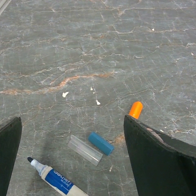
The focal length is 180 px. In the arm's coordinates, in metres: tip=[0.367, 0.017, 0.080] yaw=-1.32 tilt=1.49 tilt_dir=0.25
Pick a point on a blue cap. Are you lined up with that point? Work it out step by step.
Blue cap: at (100, 143)
Spot straight below the gripper: (75, 146)
Gap right in the image: about 0.028 m
Gap up in the image: about 0.003 m
Image right, in the arm's axes = (cos(yaw), sin(yaw)) = (cos(-1.32), sin(-1.32)) = (0.248, -0.969)
Image up, in the arm's axes = (-sin(yaw), cos(yaw)) = (0.969, 0.248)
Move = gap right * image right + gap up * image up = 0.028 * (0.248, -0.969) + 0.003 * (0.969, 0.248) = (0.010, -0.026) m
Goal = tip + move = (0.367, 0.017) + (0.010, -0.026) = (0.377, -0.009) m
Length of the move = sqrt(0.010^2 + (-0.026)^2) = 0.028 m
Lined up (within 0.02 m)? 0.028 >= 0.02, so no
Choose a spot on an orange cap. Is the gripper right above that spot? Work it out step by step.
Orange cap: at (135, 109)
Spot straight below the gripper: (75, 146)
Gap right in the image: about 0.075 m
Gap up in the image: about 0.045 m
Image right, in the arm's axes = (cos(yaw), sin(yaw)) = (cos(-1.32), sin(-1.32)) = (0.248, -0.969)
Image up, in the arm's axes = (-sin(yaw), cos(yaw)) = (0.969, 0.248)
Move = gap right * image right + gap up * image up = 0.075 * (0.248, -0.969) + 0.045 * (0.969, 0.248) = (0.062, -0.062) m
Goal = tip + move = (0.367, 0.017) + (0.062, -0.062) = (0.429, -0.045) m
Length of the move = sqrt(0.062^2 + (-0.062)^2) = 0.088 m
Lined up (within 0.02 m)? 0.088 >= 0.02, so no
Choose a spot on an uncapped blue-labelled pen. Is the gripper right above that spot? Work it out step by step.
Uncapped blue-labelled pen: at (58, 181)
Spot straight below the gripper: (75, 146)
Gap right in the image: about -0.018 m
Gap up in the image: about -0.037 m
Image right, in the arm's axes = (cos(yaw), sin(yaw)) = (cos(-1.32), sin(-1.32)) = (0.248, -0.969)
Image up, in the arm's axes = (-sin(yaw), cos(yaw)) = (0.969, 0.248)
Move = gap right * image right + gap up * image up = -0.018 * (0.248, -0.969) + (-0.037) * (0.969, 0.248) = (-0.040, 0.008) m
Goal = tip + move = (0.367, 0.017) + (-0.040, 0.008) = (0.327, 0.025) m
Length of the move = sqrt((-0.040)^2 + 0.008^2) = 0.041 m
Lined up (within 0.02 m)? 0.041 >= 0.02, so no
